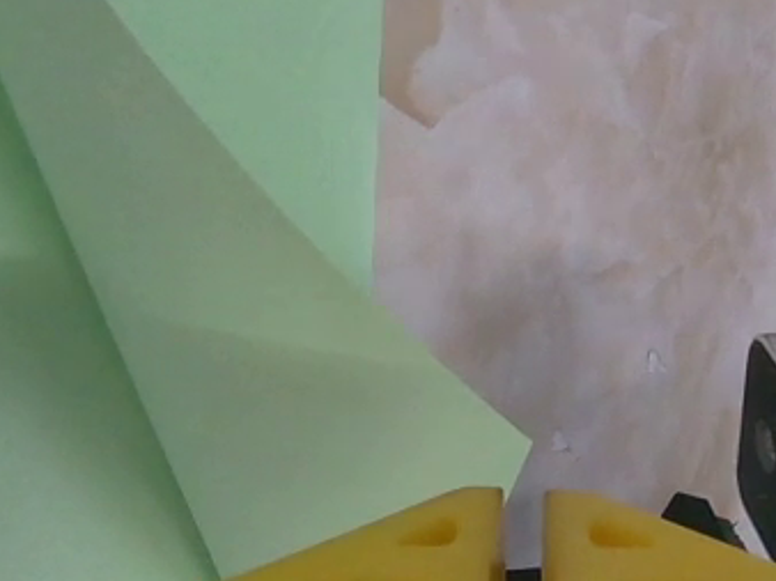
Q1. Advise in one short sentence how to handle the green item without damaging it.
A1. Pinch it gently by an edge and move it slowly so it doesn't crease or tear.

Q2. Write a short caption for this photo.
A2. Gripper near folded green paper

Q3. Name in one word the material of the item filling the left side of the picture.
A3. Paper

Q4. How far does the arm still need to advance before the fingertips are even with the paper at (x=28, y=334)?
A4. about 2.5 cm

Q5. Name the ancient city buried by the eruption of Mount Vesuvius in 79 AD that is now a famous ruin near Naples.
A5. Pompeii

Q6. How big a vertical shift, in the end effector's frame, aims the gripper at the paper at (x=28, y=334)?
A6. up 0.7 cm

